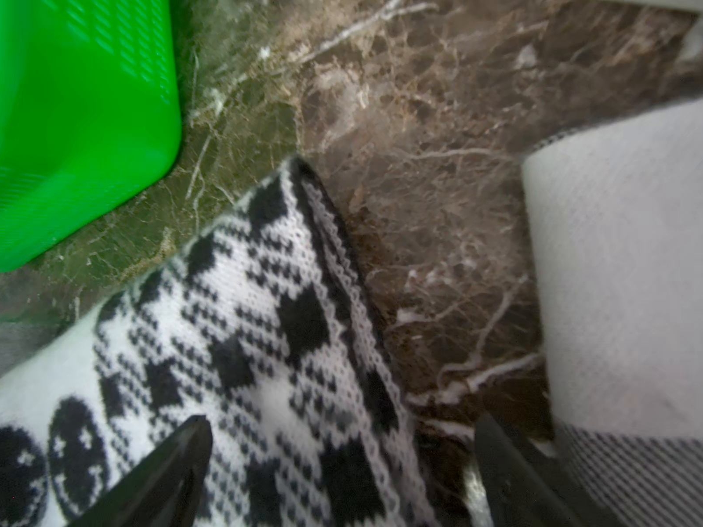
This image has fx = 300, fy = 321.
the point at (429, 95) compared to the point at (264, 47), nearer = the point at (429, 95)
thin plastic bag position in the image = not in this picture
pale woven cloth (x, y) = (651, 273)
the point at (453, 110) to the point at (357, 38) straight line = 64mm
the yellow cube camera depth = yellow cube not found
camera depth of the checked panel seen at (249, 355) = 105mm
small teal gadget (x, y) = small teal gadget not visible
